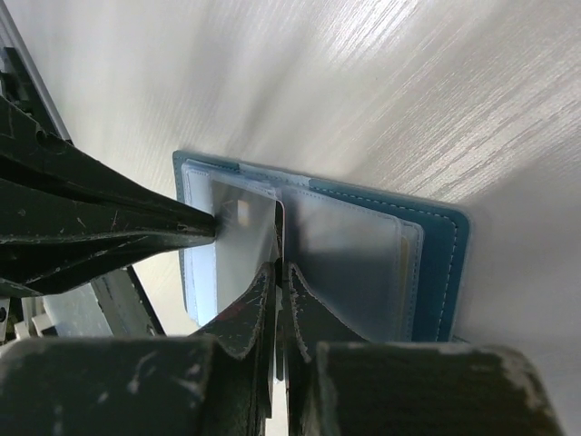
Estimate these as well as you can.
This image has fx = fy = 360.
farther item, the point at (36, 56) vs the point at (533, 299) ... The point at (36, 56).
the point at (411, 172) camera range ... 10.5 cm.
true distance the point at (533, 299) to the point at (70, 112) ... 36.5 cm.
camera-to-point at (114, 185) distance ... 13.5 cm.
